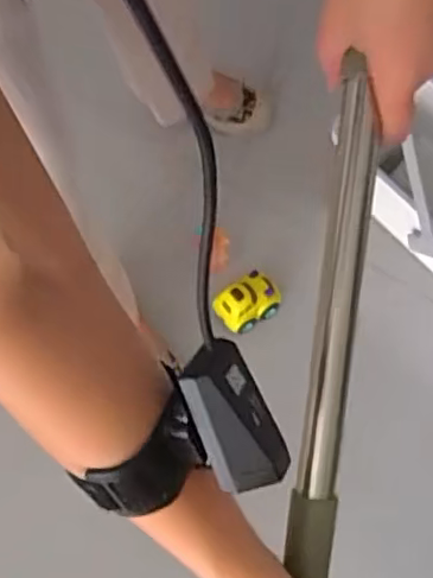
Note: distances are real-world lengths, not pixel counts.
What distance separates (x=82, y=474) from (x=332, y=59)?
269 mm

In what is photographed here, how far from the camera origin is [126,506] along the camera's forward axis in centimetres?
31.7

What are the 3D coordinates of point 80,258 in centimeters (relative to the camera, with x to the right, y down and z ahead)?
(-5.7, -1.1, 29.7)

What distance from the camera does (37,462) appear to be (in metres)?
1.583

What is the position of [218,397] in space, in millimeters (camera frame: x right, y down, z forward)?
(1, 48, 300)

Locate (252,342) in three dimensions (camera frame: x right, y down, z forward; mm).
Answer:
(59, 91, 1130)

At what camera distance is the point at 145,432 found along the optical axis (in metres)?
0.312

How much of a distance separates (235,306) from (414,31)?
2.174 feet

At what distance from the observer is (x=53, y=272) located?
0.282m

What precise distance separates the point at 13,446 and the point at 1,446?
0.084 feet

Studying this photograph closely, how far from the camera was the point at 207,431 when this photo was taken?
31.0 cm

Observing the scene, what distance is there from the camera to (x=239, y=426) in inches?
12.10

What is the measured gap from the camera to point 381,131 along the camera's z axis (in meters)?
0.405

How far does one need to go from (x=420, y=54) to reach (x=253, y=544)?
0.278 m

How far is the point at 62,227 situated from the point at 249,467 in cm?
13.5

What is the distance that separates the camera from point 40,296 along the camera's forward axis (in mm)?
277

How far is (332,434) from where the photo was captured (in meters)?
0.409
